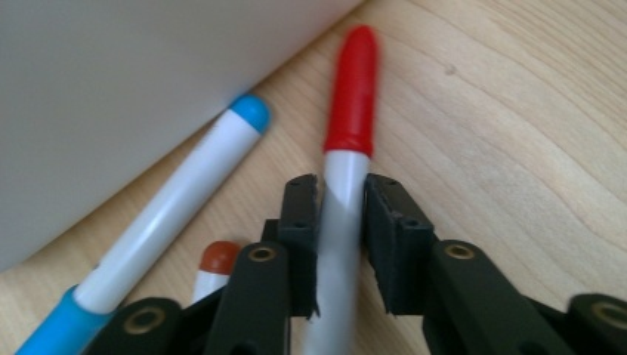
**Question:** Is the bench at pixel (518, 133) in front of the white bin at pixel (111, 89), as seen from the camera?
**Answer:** No

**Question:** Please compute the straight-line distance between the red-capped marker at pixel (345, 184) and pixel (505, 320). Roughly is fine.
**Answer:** 5cm

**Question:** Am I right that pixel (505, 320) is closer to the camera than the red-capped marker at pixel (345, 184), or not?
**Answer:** Yes

